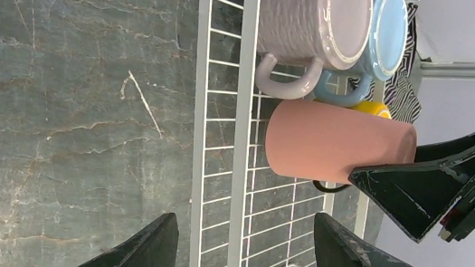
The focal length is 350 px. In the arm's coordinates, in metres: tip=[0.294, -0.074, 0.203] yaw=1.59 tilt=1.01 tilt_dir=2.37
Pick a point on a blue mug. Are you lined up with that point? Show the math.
Blue mug: at (382, 56)
Spot straight below the gripper: (59, 159)
Gap right in the picture ≈ 0.285 m
Gap up in the picture ≈ 0.086 m
Picture right, in the arm's axes = (cos(yaw), sin(yaw)) = (cos(1.59), sin(1.59)) = (-0.019, 1.000)
Picture up, in the arm's axes = (-sin(yaw), cos(yaw)) = (-1.000, -0.019)
Move = gap right * picture right + gap up * picture up = 0.285 * (-0.019, 1.000) + 0.086 * (-1.000, -0.019) = (-0.091, 0.283) m
New position = tip + move = (0.294, -0.074) + (-0.091, 0.283) = (0.203, 0.209) m
Distance to move = sqrt((-0.091)^2 + 0.283^2) = 0.297 m
Lined up (within 0.02 m)? 0.297 >= 0.02, so no
